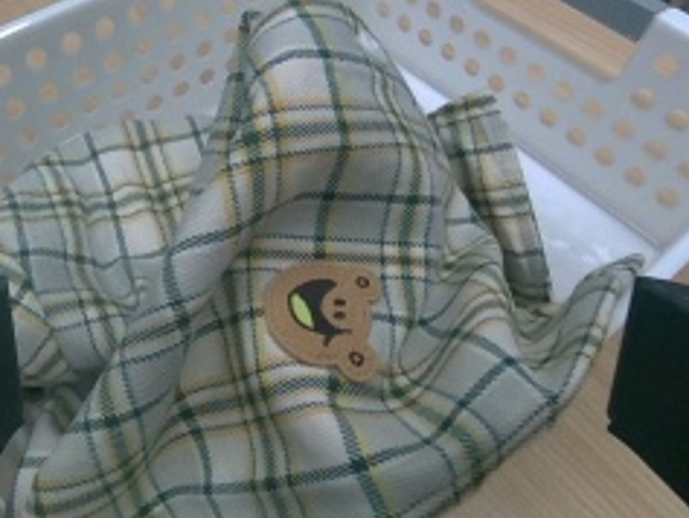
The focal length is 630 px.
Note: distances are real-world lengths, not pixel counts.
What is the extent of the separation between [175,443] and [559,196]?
0.218 m

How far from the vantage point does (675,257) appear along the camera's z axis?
7.16 inches

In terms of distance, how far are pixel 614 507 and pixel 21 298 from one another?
7.89 inches

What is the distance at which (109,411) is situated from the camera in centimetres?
12.3

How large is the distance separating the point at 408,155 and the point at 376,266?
2.7cm

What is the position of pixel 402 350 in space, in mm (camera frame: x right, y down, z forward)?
(13, 21, 145)

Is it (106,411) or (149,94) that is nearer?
(106,411)

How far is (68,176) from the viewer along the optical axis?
18.7 cm

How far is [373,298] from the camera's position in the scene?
145 mm

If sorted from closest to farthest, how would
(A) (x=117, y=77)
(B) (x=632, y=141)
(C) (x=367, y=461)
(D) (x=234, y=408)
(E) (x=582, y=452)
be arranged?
1. (C) (x=367, y=461)
2. (D) (x=234, y=408)
3. (E) (x=582, y=452)
4. (A) (x=117, y=77)
5. (B) (x=632, y=141)

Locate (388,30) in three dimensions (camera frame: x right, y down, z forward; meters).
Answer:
(0.022, -0.121, 0.339)

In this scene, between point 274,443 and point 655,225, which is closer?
point 274,443

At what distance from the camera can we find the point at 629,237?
0.953ft

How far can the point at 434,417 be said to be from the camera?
131 millimetres

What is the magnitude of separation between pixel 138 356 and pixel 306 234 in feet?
0.160

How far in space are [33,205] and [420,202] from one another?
10.8 centimetres

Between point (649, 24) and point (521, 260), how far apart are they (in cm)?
11.0

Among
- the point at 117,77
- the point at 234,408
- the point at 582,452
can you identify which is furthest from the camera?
the point at 117,77

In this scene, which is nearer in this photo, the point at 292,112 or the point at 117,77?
the point at 292,112

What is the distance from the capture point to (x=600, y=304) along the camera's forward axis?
16.0cm

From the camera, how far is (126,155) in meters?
0.196

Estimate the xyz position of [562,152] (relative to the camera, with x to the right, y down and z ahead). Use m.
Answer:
(0.097, -0.048, 0.300)

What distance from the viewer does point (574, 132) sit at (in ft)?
0.957
